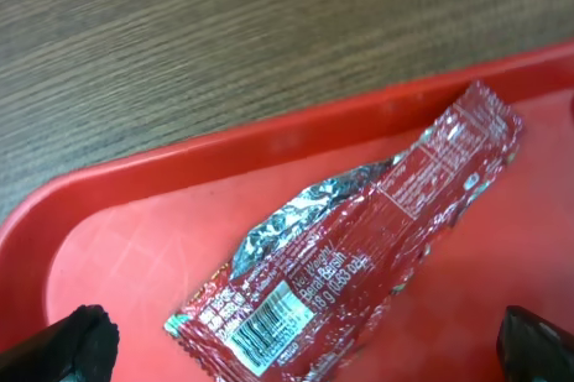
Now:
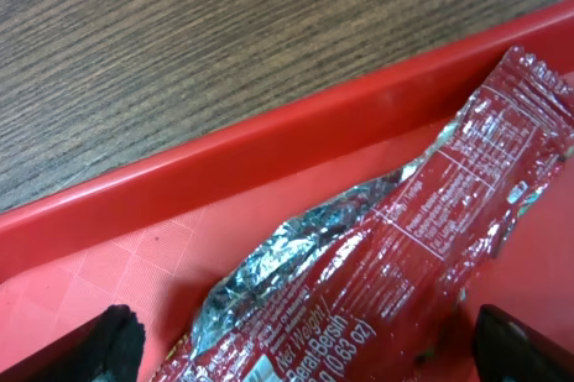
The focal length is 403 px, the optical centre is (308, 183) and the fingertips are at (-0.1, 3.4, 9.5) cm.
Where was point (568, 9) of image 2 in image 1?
[518, 60]
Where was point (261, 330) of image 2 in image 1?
[283, 262]
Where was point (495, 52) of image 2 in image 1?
[464, 84]
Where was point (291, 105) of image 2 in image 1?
[318, 106]
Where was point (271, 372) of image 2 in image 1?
[288, 291]
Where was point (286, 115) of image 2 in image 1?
[317, 112]
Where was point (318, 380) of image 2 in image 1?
[322, 297]
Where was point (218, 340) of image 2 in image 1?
[250, 268]
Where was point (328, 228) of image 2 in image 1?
[337, 194]
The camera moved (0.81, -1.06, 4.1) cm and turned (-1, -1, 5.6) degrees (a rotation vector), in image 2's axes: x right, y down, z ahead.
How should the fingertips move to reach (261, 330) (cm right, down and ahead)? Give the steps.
Same point in image 1: (283, 262)
Lens distortion: small
With the camera's turn undone = (283, 262) rotated by (1, 1, -5.6) degrees = (298, 256)
Shift in y = 256 - 330 = -74 px
Pixels from centre = 256 - 183 = 73 px
Depth = (focal length * move down - pixels from centre * move ahead) / shift = (403 * (-1.06) - 73 * 4.1) / (-74) = (-427.18 - 299.3) / (-74) = -726.48 / (-74) = 9.8 cm
Right of the camera = (x - centre x) * depth / focal length = (261 - 308) * 9.8 / 403 = -1.1 cm
Down from the camera = (y - centre y) * depth / focal length = (330 - 183) * 9.8 / 403 = 3.6 cm
From the fingertips = (right, down, depth) - fingertips = (-1.1, 3.6, 9.8) - (-0.1, 3.4, 9.5) = (-1.0, 0.2, 0.3) cm
Between the fingers? yes
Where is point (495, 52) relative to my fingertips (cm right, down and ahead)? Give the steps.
Same point in image 1: (464, 84)
Lens distortion: small
With the camera's turn undone = (464, 84) rotated by (1, 1, -5.6) degrees = (462, 61)
Shift in x = 462 - 495 = -33 px
Pixels from centre = 462 - 308 = 154 px
Depth = (focal length * move right - pixels from centre * move ahead) / shift = (403 * 0.81 - 154 * 4.1) / (-33) = (326.43 - 631.4) / (-33) = -304.97 / (-33) = 9.2 cm
Right of the camera = (x - centre x) * depth / focal length = (495 - 308) * 9.2 / 403 = 4.3 cm
Down from the camera = (y - centre y) * depth / focal length = (52 - 183) * 9.2 / 403 = -3.0 cm
From the fingertips = (right, down, depth) - fingertips = (4.3, -3.0, 9.2) - (-0.1, 3.4, 9.5) = (4.4, -6.4, -0.3) cm
Between the fingers? no
